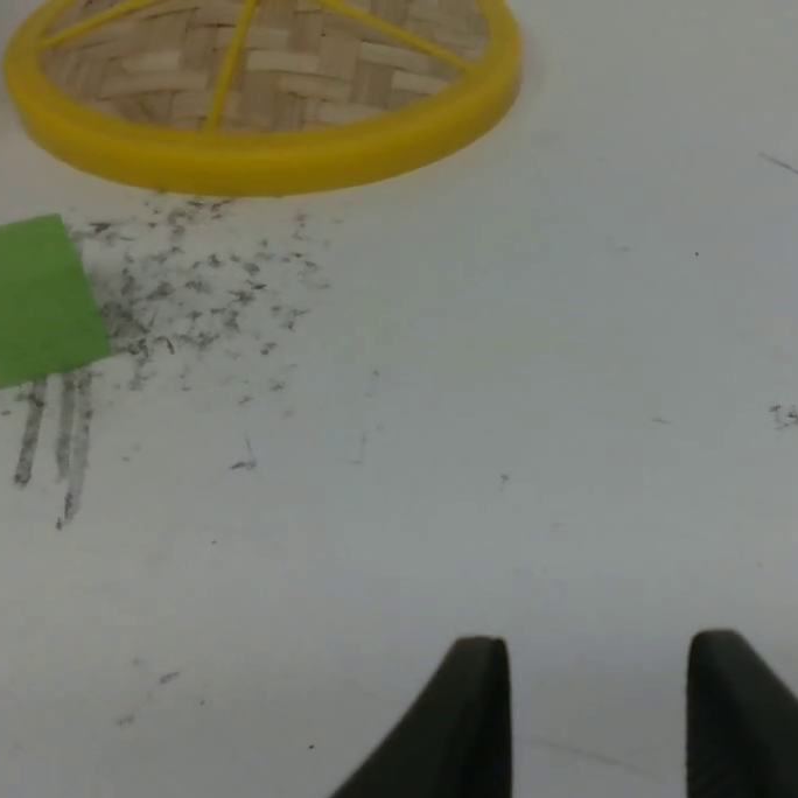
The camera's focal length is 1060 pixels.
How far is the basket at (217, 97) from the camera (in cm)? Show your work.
True span ≈ 20.7 cm
Edges: (13, 97), (513, 97)
Span in the image = 513 - 13 = 500 px
Distance = focal length × true span / span in the image = 1060 × 20.7 / 500 = 43.9 cm
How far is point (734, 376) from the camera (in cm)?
34.6
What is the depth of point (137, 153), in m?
0.407
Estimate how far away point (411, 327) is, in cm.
35.9
